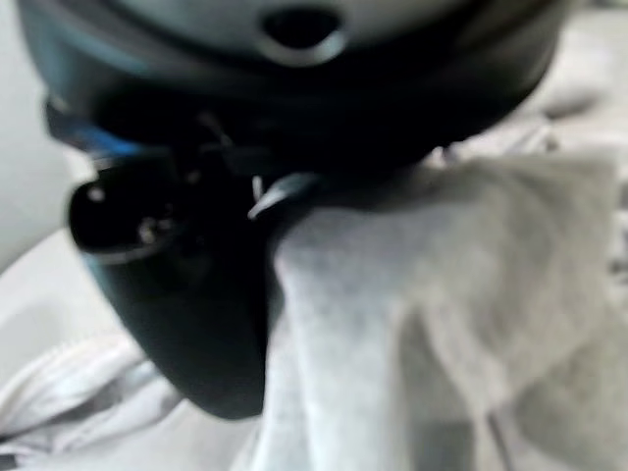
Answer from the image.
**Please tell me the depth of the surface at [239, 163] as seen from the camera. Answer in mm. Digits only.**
69

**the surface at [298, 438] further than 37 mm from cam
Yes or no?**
yes

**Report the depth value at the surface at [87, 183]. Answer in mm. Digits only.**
69

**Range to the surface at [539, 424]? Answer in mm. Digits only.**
97

